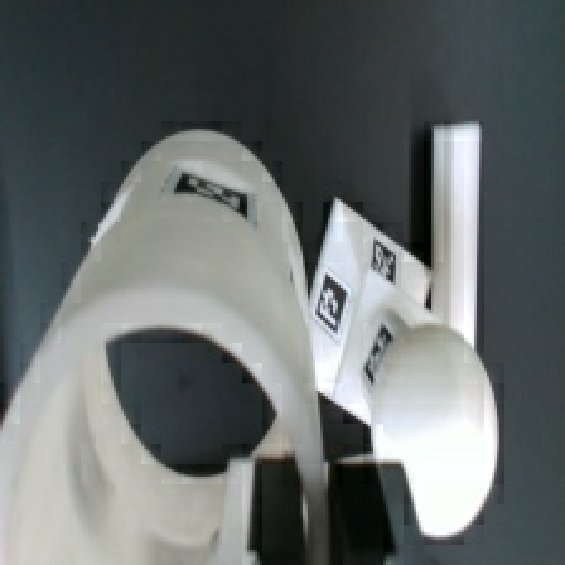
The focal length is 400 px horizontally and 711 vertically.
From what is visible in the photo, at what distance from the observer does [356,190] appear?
31.4 centimetres

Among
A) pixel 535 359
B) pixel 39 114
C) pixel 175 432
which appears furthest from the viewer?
pixel 535 359

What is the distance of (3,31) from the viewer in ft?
0.893

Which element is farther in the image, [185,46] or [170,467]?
[170,467]

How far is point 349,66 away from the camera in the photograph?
0.303 metres

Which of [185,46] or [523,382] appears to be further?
[523,382]

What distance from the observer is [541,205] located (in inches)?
13.12

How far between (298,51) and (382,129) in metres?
0.073

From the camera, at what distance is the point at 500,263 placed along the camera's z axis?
0.335 m

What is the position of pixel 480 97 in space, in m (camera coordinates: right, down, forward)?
(0.154, -0.081, 0.317)

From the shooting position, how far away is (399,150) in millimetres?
314

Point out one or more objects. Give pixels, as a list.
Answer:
- shade [177,329]

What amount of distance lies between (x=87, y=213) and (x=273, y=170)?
5.41 inches

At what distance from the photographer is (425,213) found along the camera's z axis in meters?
0.322

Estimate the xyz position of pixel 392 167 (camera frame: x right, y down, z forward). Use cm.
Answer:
(8.3, -4.9, 31.5)

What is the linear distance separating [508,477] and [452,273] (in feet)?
0.460

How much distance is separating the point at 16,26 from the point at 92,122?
0.060 metres

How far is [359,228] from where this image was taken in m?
0.306
